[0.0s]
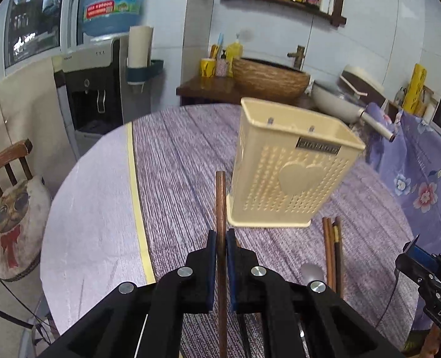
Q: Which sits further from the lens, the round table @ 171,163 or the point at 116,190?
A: the round table @ 171,163
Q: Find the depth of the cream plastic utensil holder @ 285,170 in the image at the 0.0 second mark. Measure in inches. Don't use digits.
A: seven inches
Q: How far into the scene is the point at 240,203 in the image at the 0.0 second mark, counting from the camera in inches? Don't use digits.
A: nine inches
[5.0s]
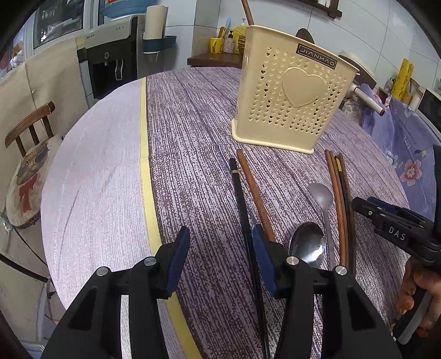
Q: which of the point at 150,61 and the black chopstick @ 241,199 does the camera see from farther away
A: the point at 150,61
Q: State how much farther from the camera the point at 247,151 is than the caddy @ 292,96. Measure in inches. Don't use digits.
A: two inches
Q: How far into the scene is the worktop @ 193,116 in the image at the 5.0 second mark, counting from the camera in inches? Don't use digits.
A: ten inches
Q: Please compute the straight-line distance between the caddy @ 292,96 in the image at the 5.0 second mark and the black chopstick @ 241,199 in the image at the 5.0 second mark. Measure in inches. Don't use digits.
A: five inches
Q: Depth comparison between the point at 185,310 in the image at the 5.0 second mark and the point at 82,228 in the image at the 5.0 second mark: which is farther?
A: the point at 82,228 in the image at the 5.0 second mark
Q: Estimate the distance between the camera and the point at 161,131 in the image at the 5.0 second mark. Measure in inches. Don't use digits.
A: nine inches
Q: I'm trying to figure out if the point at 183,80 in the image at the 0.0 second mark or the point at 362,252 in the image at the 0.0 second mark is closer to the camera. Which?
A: the point at 362,252 in the image at the 0.0 second mark
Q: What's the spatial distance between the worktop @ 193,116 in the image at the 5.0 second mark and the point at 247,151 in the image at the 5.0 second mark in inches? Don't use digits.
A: four inches
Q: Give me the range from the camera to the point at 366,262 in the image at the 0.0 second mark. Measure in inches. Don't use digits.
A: nine inches
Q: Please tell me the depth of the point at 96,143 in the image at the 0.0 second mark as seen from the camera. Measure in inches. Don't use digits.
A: fourteen inches
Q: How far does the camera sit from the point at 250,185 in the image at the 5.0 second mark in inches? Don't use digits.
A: seven inches
